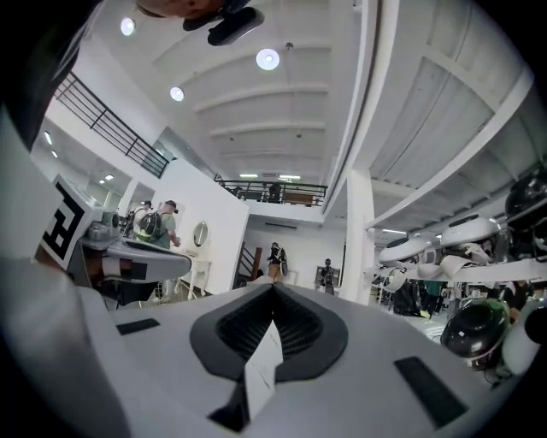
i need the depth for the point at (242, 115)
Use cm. In camera coordinates, the point at (242, 115) has a depth of 433.5 centimeters.
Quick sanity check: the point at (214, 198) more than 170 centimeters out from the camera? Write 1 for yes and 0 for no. 1
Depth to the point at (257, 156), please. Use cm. From where the picture was taken, the point at (257, 156) is about 638.0 centimeters away.
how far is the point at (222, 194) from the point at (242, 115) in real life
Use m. The 3D distance between the point at (242, 115) and the point at (222, 194) comes to 3.926 meters.
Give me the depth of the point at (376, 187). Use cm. The camera is separated from the point at (376, 187) by 174.8 centimeters.
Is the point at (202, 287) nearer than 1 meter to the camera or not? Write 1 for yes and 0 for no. 0
